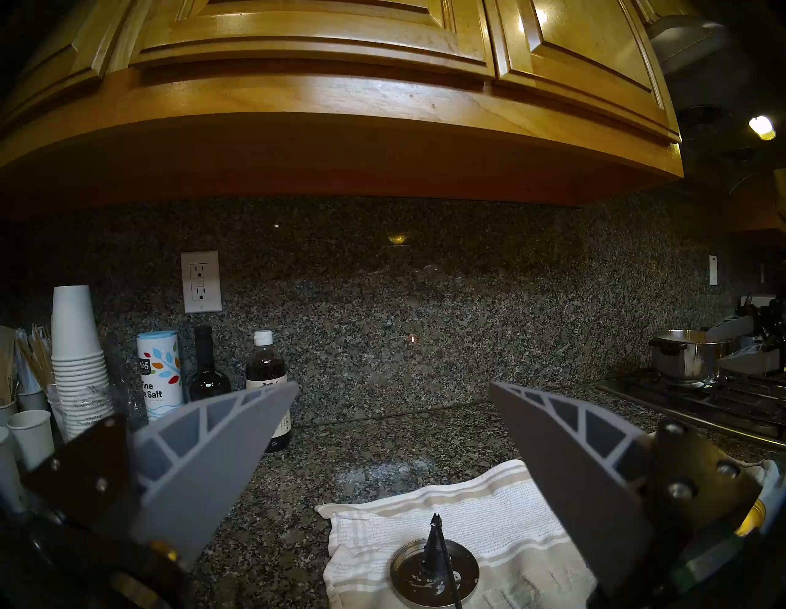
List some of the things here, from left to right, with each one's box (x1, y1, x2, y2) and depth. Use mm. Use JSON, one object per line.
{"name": "wooden cabinet", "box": [130, 0, 494, 77], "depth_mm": 297}
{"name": "white paper cup", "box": [137, 331, 183, 421], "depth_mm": 435}
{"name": "white power outlet", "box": [181, 250, 222, 313], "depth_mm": 509}
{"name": "dark glass bottle", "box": [188, 325, 232, 401], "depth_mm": 458}
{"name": "dark glass bottle", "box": [245, 330, 291, 452], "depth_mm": 469}
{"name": "white striped towel", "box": [316, 460, 595, 609], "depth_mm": 240}
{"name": "wooden cabinet", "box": [487, 0, 679, 142], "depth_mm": 341}

